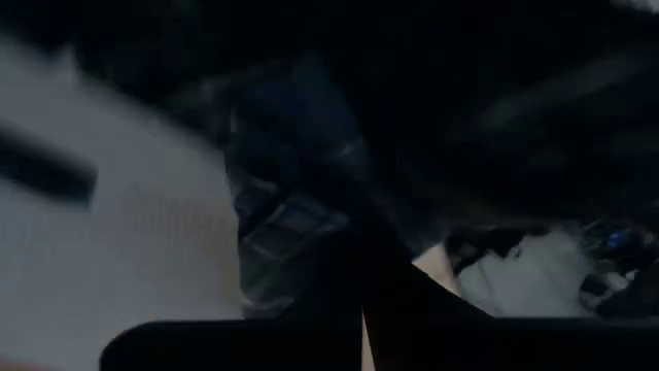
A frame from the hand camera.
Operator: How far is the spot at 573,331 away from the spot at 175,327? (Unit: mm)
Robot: ~42 millimeters
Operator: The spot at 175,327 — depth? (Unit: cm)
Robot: ~3.5 centimeters
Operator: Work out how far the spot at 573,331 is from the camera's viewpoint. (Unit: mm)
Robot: ~35 millimeters
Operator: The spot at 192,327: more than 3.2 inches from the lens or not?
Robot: no
